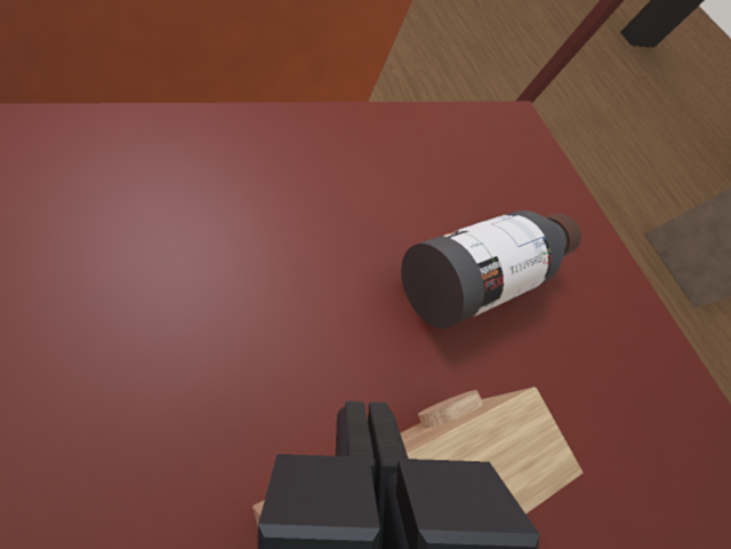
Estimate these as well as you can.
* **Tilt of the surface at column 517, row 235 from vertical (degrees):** 80
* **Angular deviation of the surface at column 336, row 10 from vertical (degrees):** 0
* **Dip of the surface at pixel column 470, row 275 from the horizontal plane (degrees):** 16
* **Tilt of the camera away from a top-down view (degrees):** 33
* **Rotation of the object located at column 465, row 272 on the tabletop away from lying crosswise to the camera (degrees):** 29
